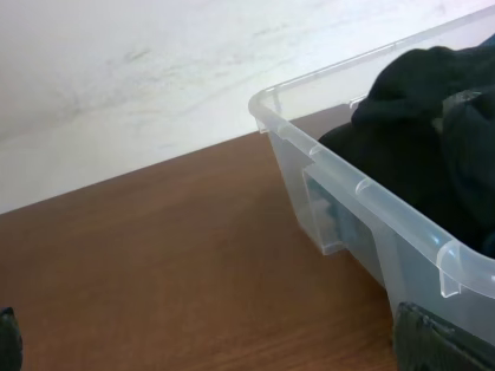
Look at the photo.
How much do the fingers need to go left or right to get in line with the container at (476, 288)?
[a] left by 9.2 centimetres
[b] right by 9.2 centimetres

[b] right by 9.2 centimetres

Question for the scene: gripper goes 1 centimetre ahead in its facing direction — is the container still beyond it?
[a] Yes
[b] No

[a] Yes

